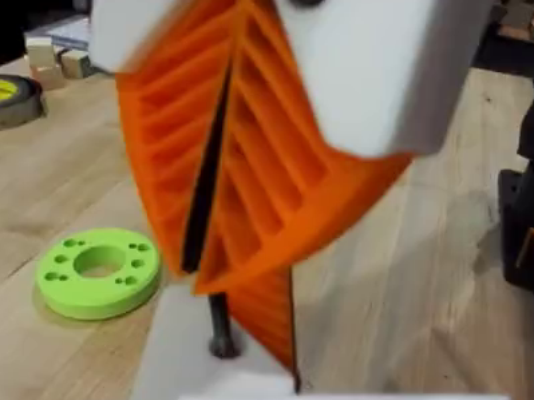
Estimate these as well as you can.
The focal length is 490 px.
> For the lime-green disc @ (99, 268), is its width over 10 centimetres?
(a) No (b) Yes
a
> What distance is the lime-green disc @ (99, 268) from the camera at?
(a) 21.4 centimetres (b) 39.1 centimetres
b
